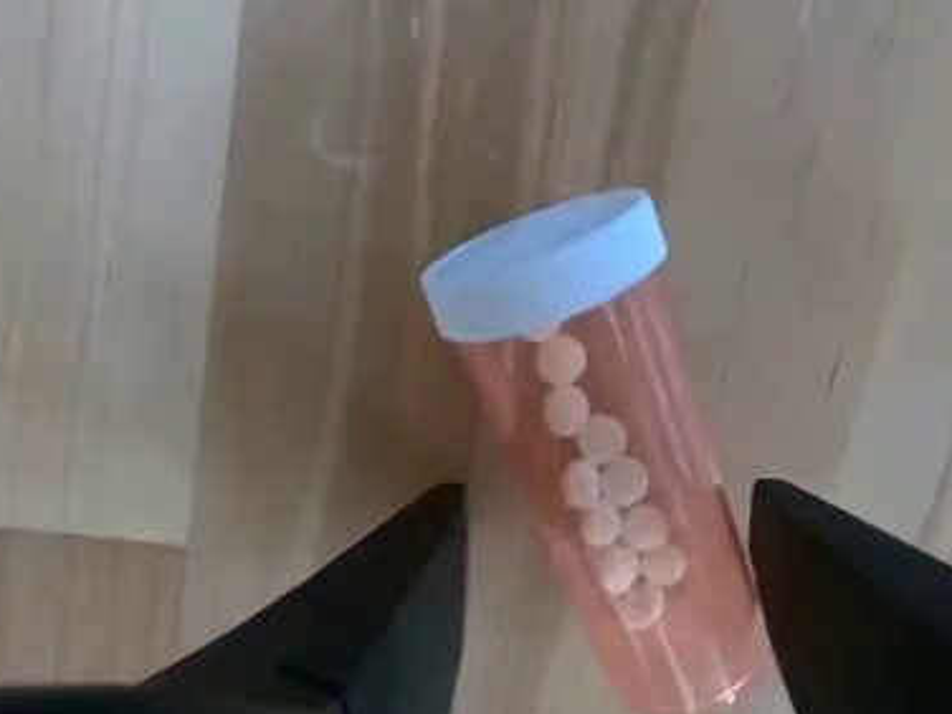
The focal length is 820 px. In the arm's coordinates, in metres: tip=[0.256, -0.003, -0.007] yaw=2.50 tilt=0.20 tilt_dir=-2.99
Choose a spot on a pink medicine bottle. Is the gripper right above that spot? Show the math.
Pink medicine bottle: pixel (543, 292)
Going straight down, the gripper lands at: (625, 511)
Gap right in the image ≈ -0.013 m
Gap up in the image ≈ 0.030 m
Image right, in the arm's axes = (cos(yaw), sin(yaw)) = (cos(2.50), sin(2.50)) = (-0.801, 0.598)
Image up, in the arm's axes = (-sin(yaw), cos(yaw)) = (-0.598, -0.801)
Move = gap right · image right + gap up · image up = -0.013 · (-0.801, 0.598) + 0.030 · (-0.598, -0.801) = (-0.008, -0.032) m
Target = tip + move = (0.256, -0.003) + (-0.008, -0.032) = (0.248, -0.035) m
Distance to move = √((-0.008)² + (-0.032)²) = 0.033 m
Lined up (within 0.02 m)? 0.033 ≥ 0.02, so no
